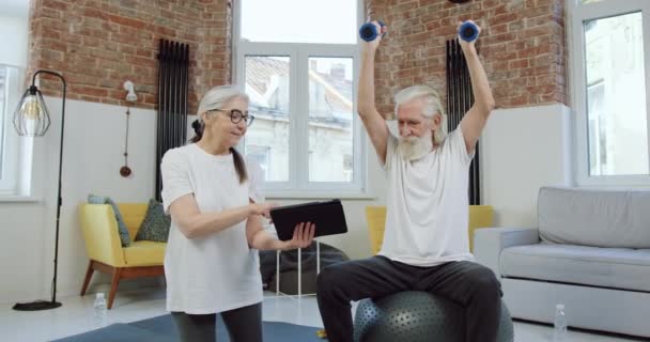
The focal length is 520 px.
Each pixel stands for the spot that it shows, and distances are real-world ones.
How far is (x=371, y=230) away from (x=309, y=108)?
1.59m

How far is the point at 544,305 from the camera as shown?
3.13 m

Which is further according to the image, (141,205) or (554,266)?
(141,205)

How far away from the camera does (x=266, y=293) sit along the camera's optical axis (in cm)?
431

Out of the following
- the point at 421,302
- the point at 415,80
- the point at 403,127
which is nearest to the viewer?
the point at 421,302

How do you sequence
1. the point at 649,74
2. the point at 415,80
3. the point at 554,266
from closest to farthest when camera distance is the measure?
the point at 554,266
the point at 649,74
the point at 415,80

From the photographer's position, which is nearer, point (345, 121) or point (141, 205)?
point (141, 205)

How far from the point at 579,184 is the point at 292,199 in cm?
249

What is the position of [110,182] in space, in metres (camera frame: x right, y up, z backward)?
(-1.80, -0.09, -4.41)

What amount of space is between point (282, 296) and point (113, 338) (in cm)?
154

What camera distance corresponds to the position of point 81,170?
4.26m

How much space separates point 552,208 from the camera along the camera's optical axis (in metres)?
3.76

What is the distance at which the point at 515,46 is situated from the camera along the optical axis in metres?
4.39

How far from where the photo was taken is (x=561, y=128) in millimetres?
4191

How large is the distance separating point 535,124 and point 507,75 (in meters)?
0.48

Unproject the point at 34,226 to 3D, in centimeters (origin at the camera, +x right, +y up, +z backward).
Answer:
(-223, -42, -403)

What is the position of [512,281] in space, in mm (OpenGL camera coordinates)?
(1183, -698, -3307)

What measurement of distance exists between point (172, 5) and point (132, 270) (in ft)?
8.27

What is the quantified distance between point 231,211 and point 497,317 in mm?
877

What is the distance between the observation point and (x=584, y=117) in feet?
14.3

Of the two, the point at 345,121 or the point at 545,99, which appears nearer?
the point at 545,99

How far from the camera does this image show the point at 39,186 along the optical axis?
4.04 metres

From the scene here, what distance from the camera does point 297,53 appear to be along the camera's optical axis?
513 cm
